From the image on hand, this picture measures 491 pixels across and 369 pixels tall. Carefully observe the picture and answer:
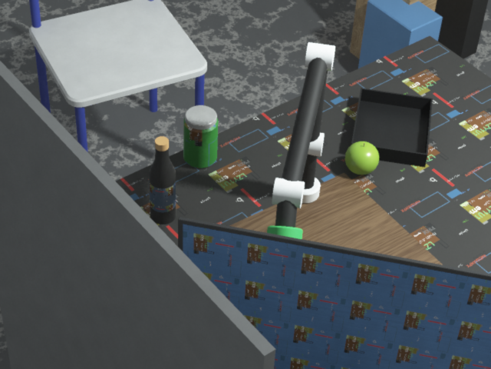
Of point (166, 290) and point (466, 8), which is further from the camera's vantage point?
point (466, 8)

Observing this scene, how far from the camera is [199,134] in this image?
2570mm

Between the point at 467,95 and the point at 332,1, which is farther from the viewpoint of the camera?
the point at 332,1

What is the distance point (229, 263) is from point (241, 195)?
2.192ft

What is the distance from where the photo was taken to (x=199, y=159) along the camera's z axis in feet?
8.608

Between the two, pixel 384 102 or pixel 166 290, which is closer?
pixel 166 290

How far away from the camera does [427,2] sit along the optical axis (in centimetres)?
374.7

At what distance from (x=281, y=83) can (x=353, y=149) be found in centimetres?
133.6

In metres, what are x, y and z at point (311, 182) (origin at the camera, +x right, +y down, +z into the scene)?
(0.157, -0.005, 2.551)

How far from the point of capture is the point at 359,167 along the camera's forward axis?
2.613m

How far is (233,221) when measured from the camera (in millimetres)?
2524

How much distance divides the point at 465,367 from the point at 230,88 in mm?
2069

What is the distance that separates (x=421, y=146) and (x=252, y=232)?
0.991 metres

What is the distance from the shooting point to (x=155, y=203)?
246.4 cm

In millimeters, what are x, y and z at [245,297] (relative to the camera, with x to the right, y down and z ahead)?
(-1, 207, 1983)

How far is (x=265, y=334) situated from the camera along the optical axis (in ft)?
6.695

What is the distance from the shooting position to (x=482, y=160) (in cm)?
271.5

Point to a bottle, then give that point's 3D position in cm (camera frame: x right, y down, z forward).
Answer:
[162, 184], at (-18.6, 0.1, 241.9)
